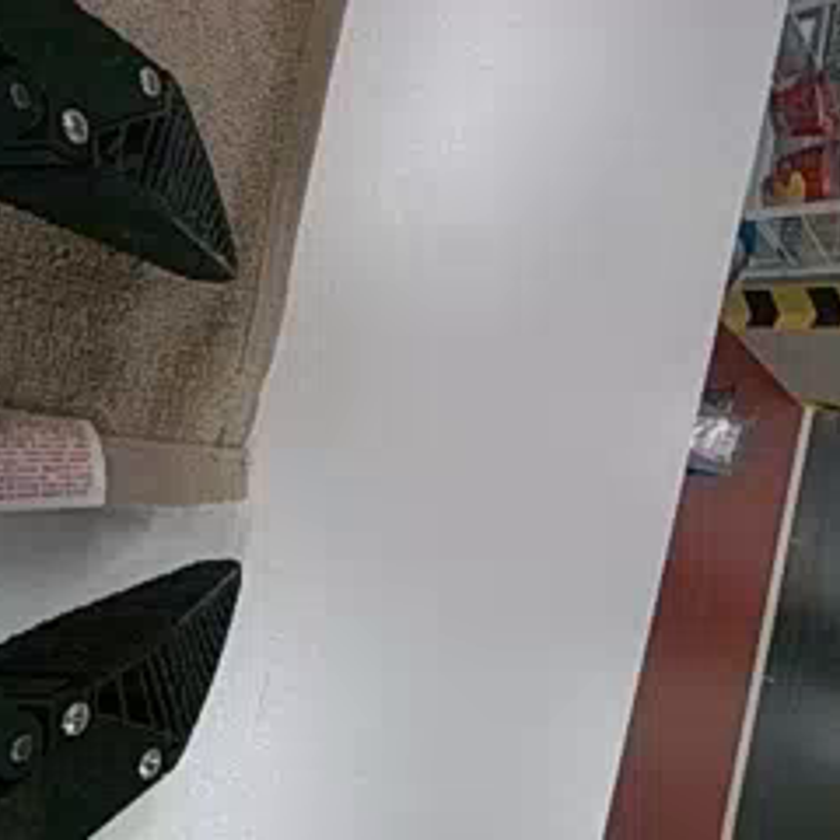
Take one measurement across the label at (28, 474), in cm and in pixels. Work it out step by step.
True size ~ 2.0 cm
Edges: (28, 414), (28, 509)
Size in the image = 509 - 414 = 95 px
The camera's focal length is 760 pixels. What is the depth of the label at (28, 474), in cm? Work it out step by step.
Distance = focal length * true size / size in the image = 760 * 2.0 / 95 = 16.0 cm
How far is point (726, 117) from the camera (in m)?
0.427
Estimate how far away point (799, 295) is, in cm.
210.8
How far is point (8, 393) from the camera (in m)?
0.166
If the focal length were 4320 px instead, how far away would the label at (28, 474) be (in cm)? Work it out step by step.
Distance = focal length * true size / size in the image = 4320 * 2.0 / 95 = 90.9 cm
